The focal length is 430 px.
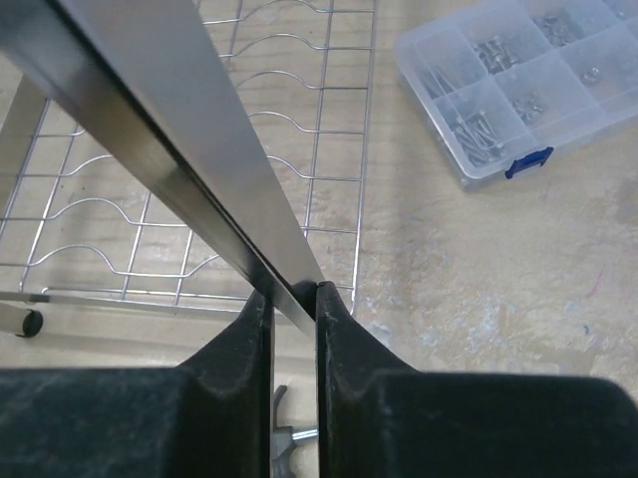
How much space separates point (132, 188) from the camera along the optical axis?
1.238 feet

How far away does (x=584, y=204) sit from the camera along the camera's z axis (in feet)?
1.055

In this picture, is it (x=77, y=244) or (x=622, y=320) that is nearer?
(x=622, y=320)

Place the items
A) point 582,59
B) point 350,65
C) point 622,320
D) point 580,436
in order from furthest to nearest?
point 350,65, point 582,59, point 622,320, point 580,436

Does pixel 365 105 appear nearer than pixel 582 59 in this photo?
No

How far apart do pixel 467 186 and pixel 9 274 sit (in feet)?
1.277

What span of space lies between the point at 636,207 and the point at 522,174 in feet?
0.258

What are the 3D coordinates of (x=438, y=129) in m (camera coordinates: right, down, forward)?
(0.087, -0.080, 0.321)

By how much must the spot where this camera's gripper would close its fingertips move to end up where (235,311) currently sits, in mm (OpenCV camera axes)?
(-55, 37, 176)

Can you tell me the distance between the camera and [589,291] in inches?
11.79

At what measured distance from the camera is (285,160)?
36.6cm

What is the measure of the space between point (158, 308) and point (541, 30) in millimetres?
364

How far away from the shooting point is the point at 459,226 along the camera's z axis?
0.327 meters

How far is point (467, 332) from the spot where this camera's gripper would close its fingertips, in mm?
192

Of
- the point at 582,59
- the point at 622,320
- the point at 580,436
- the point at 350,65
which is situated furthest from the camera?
the point at 350,65

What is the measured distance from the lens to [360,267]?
1.070 ft

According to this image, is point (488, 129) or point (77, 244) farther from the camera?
point (77, 244)

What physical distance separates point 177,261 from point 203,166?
11.63 inches

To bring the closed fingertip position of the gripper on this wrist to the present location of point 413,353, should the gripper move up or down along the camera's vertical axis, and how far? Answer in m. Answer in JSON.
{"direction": "down", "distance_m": 0.061}

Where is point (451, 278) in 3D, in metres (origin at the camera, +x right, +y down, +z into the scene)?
(0.094, 0.028, 0.314)

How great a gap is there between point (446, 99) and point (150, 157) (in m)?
0.299

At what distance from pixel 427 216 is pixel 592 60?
0.159m

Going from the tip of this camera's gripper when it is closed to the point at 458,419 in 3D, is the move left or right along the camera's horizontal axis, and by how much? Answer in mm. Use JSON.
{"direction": "right", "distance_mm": 19}

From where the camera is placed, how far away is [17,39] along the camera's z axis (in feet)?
0.145

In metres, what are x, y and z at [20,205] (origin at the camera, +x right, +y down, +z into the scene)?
(-0.277, -0.031, 0.386)

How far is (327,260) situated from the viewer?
0.331m

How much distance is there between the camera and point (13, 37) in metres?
0.044
